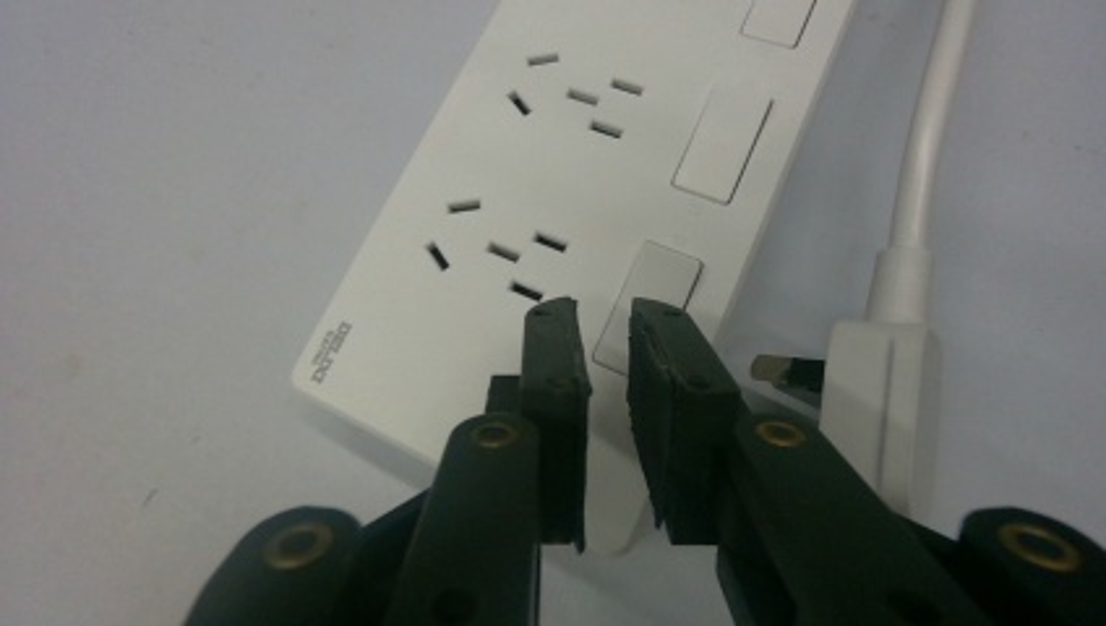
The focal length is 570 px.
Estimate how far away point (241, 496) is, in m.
0.15
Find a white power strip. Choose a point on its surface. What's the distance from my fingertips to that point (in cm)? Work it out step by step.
Where the fingertips would meet: at (596, 345), depth ≈ 11.2 cm
White power strip: at (596, 170), depth ≈ 13.4 cm
Forward = object depth - fingertip depth = 13.4 - 11.2 = 2.2 cm
Right of the fingertips ≈ 0.2 cm
Down from the fingertips ≈ -4.0 cm
Total distance = √(forward² + right² + down²) = √(2.2² + 0.2² + (-4.0)²) = 4.6 cm
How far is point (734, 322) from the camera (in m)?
0.14
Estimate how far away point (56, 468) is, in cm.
16.2
